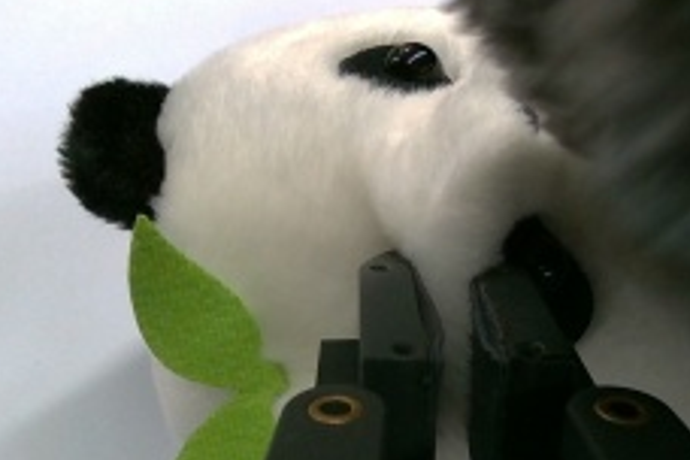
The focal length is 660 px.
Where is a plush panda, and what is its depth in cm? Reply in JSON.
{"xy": [343, 143], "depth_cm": 10.8}
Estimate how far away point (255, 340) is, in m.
0.123
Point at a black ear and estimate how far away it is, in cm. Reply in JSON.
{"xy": [110, 149], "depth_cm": 11.6}
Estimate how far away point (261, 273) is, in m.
0.117
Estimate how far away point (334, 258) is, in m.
0.112
